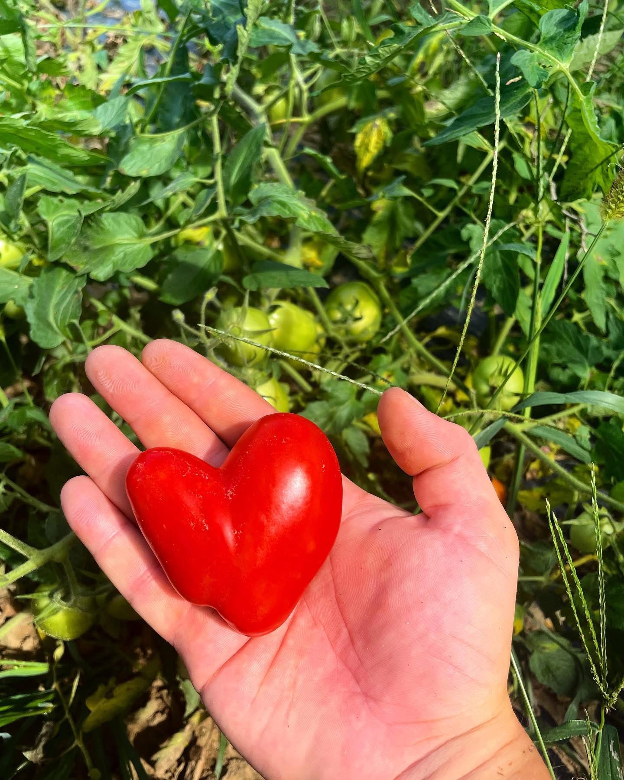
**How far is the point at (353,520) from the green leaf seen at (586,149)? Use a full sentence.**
The distance of the point at (353,520) from the green leaf seen at (586,149) is about 301 mm.

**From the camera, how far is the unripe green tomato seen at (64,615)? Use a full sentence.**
The depth of the unripe green tomato seen at (64,615) is 625 mm.

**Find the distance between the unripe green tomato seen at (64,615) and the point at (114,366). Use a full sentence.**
The straight-line distance between the unripe green tomato seen at (64,615) and the point at (114,366) is 189 mm.

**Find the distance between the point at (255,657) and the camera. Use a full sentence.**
The camera sees the point at (255,657) at a depth of 554 mm.

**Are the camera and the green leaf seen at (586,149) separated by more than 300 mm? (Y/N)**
Y

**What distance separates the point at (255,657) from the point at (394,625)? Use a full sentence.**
The distance from the point at (255,657) to the point at (394,625) is 99 mm.

